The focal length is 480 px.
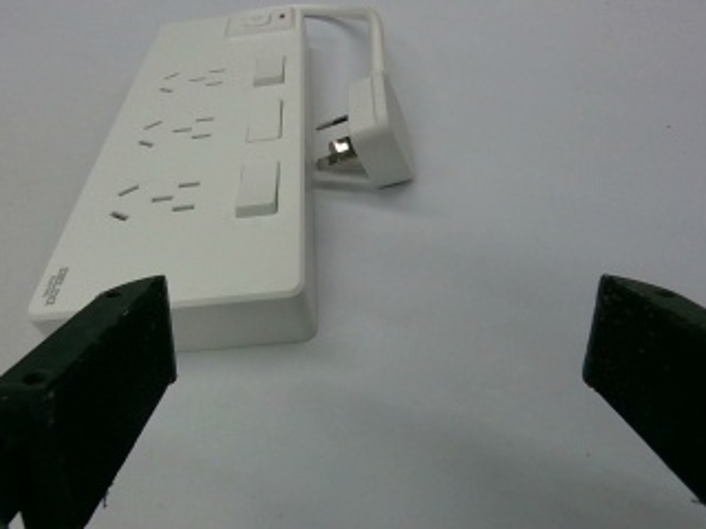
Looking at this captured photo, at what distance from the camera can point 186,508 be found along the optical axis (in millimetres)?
123

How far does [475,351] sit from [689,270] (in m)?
0.08

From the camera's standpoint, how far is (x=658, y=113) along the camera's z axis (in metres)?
0.22

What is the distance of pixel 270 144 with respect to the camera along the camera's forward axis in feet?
0.61

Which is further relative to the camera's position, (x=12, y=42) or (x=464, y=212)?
(x=12, y=42)

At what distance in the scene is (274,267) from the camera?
0.473ft

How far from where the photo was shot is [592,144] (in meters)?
0.21

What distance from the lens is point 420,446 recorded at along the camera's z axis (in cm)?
13.0

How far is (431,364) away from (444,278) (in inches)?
1.36

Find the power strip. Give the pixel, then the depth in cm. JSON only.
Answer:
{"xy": [201, 186], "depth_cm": 17.3}

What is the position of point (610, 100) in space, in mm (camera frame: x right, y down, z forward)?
(122, -78, 232)

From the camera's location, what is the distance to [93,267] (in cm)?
15.1

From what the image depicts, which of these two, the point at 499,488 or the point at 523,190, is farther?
the point at 523,190

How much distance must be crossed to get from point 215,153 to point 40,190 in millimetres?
100

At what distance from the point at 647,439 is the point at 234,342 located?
11.2cm

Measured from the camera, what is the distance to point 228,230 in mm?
157

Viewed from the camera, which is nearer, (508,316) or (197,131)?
(508,316)

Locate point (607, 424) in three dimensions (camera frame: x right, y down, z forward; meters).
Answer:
(0.068, 0.043, 0.131)
